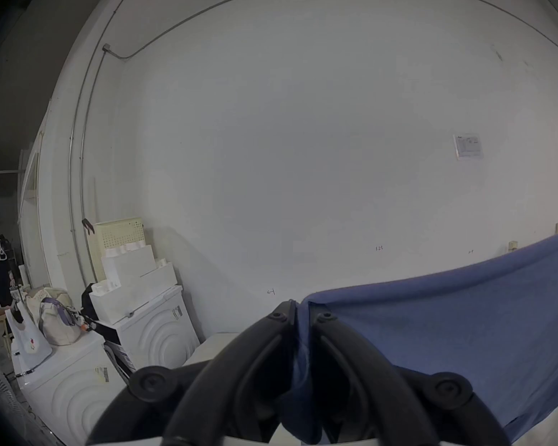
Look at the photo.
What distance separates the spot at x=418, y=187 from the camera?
89.8cm.
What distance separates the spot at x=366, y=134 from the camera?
93.8cm.
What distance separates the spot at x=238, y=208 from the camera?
117.2cm.
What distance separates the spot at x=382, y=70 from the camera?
84.9cm.
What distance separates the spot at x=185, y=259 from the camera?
132.7cm.
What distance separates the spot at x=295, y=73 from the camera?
98.6cm.
